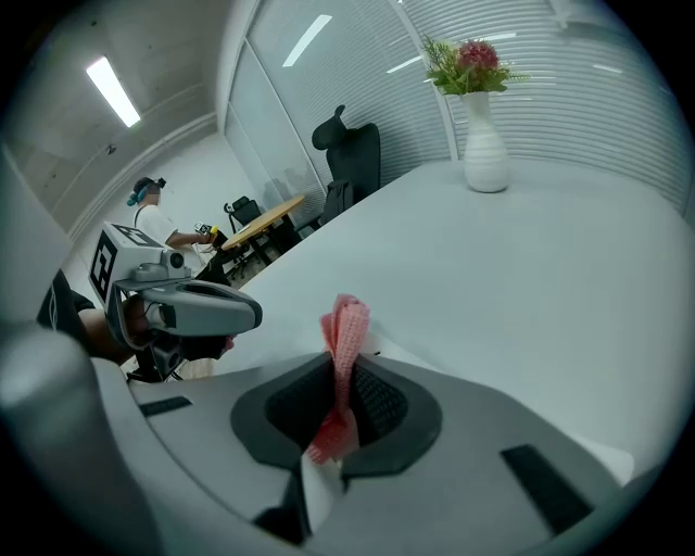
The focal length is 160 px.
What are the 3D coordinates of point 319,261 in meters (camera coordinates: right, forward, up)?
(-0.049, 0.327, 0.026)

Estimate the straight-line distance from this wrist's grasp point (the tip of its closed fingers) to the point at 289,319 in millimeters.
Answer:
145

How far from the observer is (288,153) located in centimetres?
141.1

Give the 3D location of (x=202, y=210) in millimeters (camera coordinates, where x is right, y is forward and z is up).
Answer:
(-2925, 2645, 1318)

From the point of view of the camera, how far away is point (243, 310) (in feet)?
0.408

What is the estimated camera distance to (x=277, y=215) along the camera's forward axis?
49.95 inches

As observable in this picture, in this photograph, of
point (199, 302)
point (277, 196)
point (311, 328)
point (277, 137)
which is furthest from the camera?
point (277, 196)

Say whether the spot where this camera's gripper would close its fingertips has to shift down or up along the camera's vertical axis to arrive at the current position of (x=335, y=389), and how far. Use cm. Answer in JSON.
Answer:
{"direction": "down", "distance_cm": 2.4}

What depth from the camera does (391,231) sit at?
0.301 meters

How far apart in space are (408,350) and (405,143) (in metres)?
0.976

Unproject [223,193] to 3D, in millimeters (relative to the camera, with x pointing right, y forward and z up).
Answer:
(-2501, 2749, 1657)

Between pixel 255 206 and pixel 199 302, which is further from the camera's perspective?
pixel 255 206

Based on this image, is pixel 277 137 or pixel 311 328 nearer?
pixel 311 328

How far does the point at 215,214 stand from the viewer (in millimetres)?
2814

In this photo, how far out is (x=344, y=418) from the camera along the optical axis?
97mm

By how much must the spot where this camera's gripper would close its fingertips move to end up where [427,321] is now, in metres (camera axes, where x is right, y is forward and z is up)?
(0.088, 0.041, 0.006)

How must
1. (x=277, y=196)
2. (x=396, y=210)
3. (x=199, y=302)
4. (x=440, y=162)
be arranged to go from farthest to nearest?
(x=277, y=196) > (x=440, y=162) > (x=396, y=210) > (x=199, y=302)

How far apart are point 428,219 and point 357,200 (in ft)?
2.265

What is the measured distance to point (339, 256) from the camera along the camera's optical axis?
0.308 m

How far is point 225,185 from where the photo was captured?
2704 mm

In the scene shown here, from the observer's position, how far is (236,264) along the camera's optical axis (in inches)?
115.93

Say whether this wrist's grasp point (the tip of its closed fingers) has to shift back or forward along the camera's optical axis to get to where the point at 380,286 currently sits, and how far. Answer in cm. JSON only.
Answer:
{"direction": "forward", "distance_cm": 10.3}

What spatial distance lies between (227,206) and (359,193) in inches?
125.70

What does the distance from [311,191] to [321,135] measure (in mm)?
873

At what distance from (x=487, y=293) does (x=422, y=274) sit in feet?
0.253

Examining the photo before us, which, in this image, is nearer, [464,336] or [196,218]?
[464,336]

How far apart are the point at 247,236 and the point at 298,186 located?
89.7 cm
